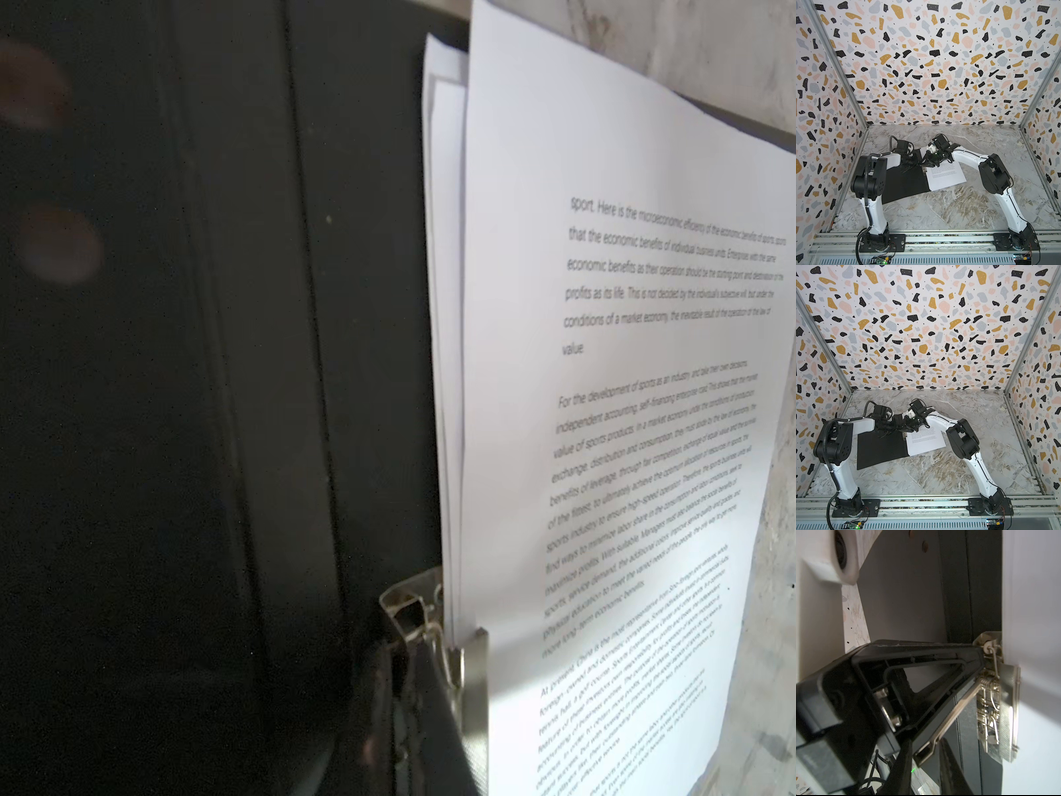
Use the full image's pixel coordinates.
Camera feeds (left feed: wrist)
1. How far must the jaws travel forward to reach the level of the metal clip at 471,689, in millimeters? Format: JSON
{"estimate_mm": 13}
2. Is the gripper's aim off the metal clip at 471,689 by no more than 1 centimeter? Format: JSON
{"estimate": false}
